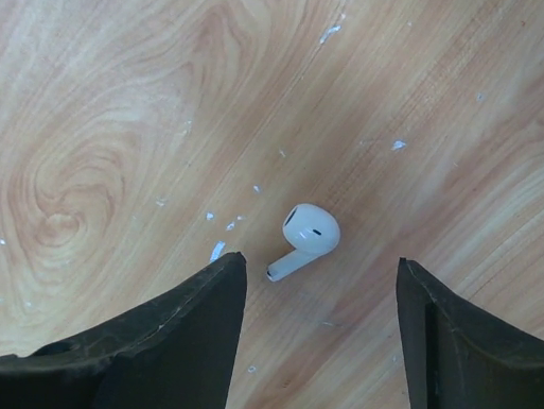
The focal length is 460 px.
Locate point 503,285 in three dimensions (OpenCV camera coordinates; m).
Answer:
(0.087, 0.031, 0.161)

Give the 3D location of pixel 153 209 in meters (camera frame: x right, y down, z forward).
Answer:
(-0.037, 0.002, 0.154)

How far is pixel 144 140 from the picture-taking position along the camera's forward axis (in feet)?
0.47

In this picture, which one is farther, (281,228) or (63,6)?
(281,228)

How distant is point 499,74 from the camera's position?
131mm

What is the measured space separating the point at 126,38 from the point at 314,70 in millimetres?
52

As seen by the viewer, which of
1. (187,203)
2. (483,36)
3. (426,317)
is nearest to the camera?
(426,317)

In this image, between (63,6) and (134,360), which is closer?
(134,360)

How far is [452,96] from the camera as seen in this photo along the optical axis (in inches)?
5.27

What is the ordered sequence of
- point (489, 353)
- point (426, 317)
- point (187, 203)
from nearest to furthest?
point (489, 353), point (426, 317), point (187, 203)

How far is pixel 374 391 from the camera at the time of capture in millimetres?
184

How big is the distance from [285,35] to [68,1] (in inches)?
2.27

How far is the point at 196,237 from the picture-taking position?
0.515 feet

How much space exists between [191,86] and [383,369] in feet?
0.42

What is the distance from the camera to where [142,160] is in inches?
5.79

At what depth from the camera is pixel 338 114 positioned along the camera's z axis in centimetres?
13.8

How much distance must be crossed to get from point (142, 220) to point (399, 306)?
3.42 inches

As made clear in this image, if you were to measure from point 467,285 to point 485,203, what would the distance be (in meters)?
0.03

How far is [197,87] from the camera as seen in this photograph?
0.450 ft

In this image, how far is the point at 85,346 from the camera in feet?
0.26

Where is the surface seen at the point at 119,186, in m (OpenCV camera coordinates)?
(-0.047, -0.006, 0.151)

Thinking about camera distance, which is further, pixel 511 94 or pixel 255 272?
pixel 255 272

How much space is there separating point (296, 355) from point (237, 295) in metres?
0.05
